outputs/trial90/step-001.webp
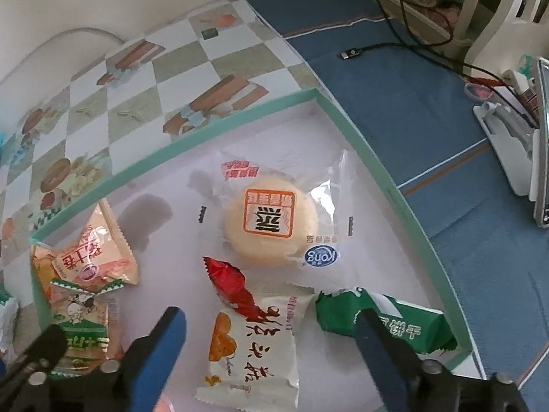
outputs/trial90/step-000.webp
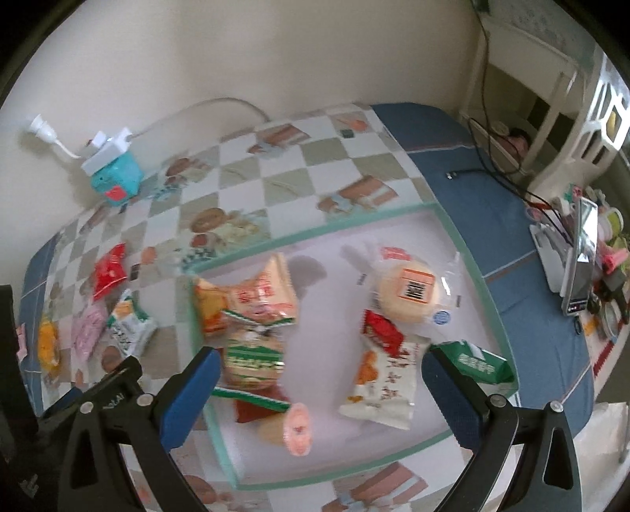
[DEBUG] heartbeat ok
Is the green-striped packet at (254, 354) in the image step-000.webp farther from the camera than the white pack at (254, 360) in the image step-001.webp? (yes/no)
yes
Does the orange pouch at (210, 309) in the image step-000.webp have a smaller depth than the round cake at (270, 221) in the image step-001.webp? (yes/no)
no
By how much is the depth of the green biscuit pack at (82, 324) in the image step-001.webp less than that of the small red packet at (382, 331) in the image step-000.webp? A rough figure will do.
5 centimeters
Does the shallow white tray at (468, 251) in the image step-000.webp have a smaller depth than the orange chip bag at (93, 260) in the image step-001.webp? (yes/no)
no
